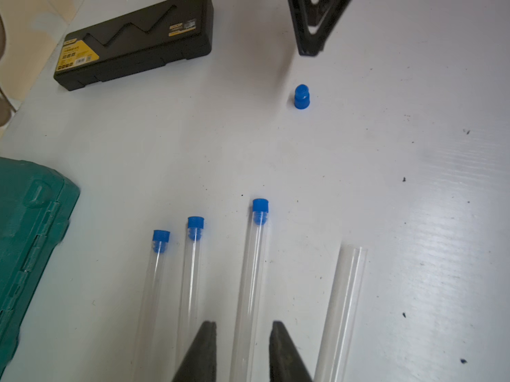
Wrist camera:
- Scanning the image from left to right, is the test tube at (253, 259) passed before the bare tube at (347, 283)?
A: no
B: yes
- B
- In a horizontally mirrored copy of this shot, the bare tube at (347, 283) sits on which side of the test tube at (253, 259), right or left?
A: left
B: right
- A
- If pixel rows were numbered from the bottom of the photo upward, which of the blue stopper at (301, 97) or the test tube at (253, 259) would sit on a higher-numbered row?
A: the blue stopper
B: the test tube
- A
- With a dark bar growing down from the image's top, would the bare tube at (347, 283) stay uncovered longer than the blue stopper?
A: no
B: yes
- B
